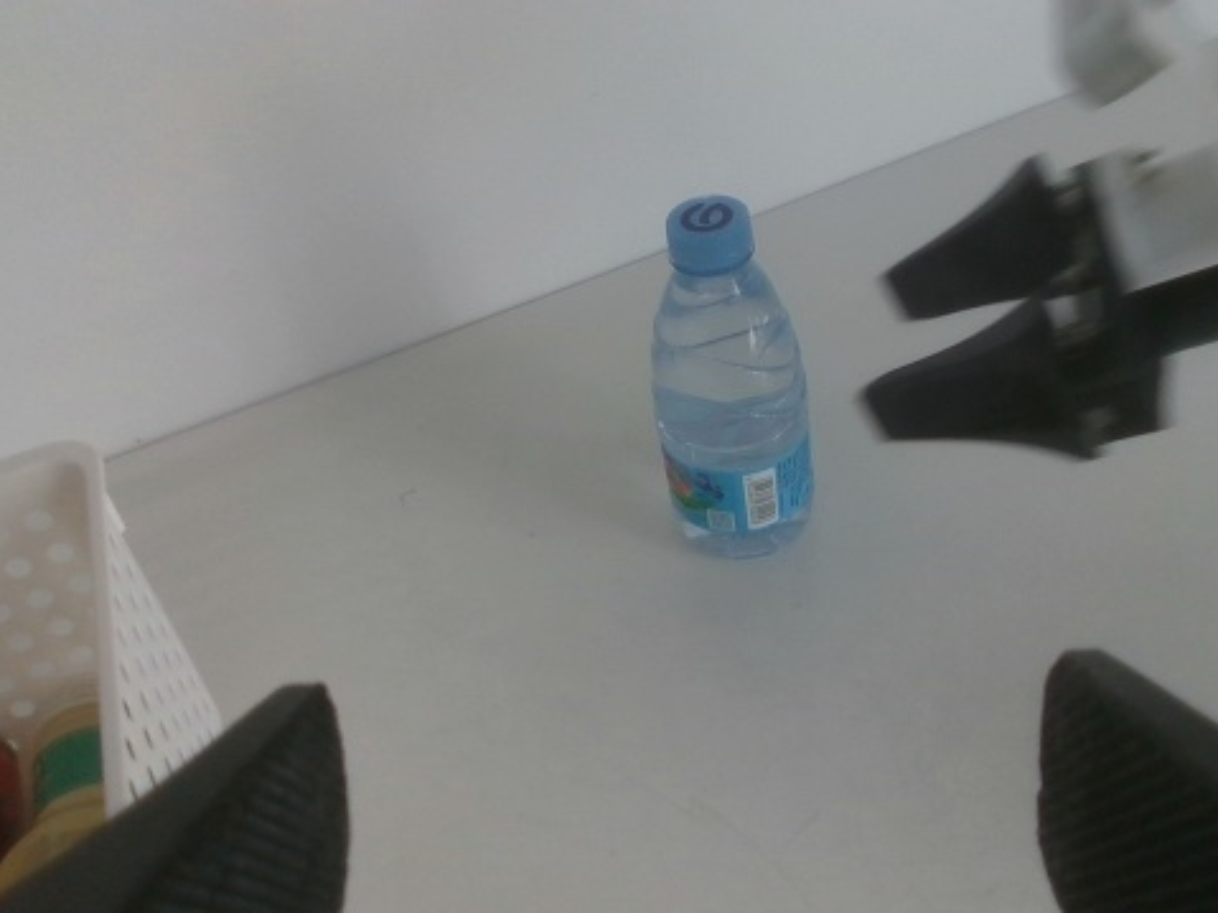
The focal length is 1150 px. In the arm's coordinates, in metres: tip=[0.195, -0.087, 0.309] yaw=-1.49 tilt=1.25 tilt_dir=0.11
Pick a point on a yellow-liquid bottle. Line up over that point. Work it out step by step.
Yellow-liquid bottle: at (72, 812)
Spot straight below the gripper: below the picture
Offset right in the picture ≈ -0.226 m
Offset up in the picture ≈ 0.150 m
Picture right, in the arm's axes = (cos(yaw), sin(yaw)) = (cos(-1.49), sin(-1.49)) = (0.081, -0.997)
Picture up, in the arm's axes = (-sin(yaw), cos(yaw)) = (0.997, 0.081)
Move = offset right × picture right + offset up × picture up = -0.226 × (0.081, -0.997) + 0.150 × (0.997, 0.081) = (0.131, 0.237) m
Goal = tip + move = (0.195, -0.087) + (0.131, 0.237) = (0.326, 0.150) m
Distance to move = √(0.131² + 0.237²) = 0.271 m
Lined up before moving (within 0.02 m)? 0.271 ≥ 0.02, so no
